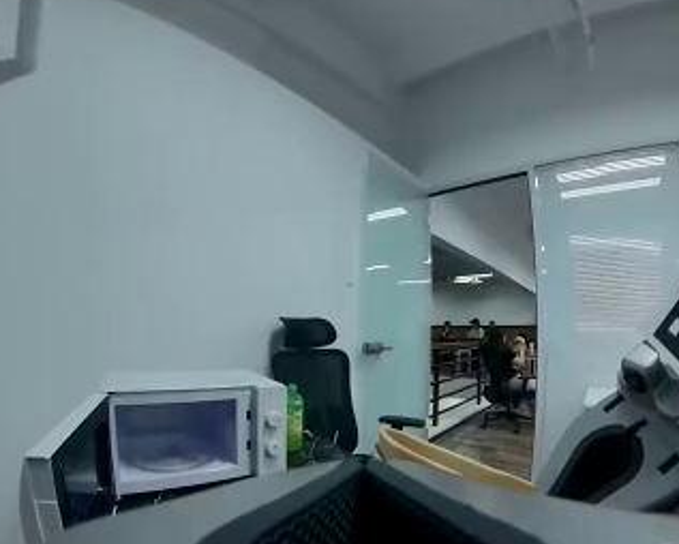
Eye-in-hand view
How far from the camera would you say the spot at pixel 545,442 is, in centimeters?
Approximately 180.3 cm.
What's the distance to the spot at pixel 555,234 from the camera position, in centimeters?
About 202.1 cm.
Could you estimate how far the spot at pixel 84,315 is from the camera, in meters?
Looks like 1.035 m.
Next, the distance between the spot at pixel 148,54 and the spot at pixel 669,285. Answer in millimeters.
Straight line: 3159 mm.
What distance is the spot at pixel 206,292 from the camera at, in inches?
55.2 in from the camera.
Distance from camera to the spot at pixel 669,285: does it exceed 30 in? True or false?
True
